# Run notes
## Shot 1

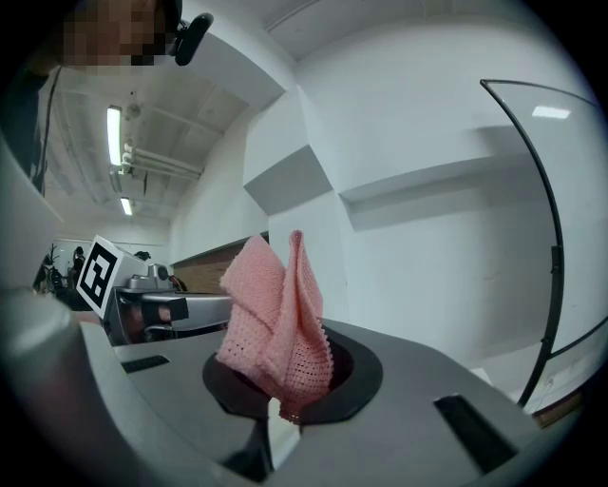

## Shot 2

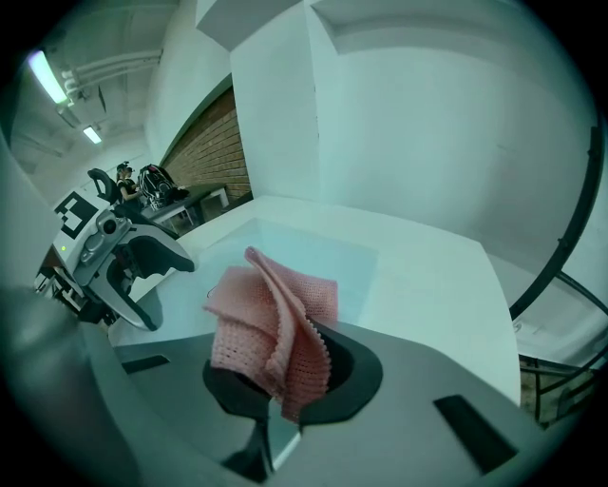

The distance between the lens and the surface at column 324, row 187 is 18 in.
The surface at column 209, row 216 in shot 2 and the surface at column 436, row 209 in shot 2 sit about 80 in from each other.
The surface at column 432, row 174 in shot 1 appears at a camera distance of 16 in.
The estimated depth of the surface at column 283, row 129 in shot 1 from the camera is 21 in.
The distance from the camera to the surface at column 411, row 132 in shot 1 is 15 in.
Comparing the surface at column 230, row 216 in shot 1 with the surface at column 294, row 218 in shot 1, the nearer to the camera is the surface at column 294, row 218 in shot 1.
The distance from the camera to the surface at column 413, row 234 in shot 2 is 12 in.
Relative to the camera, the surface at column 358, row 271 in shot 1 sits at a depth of 24 in.
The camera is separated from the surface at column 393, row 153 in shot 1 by 17 in.
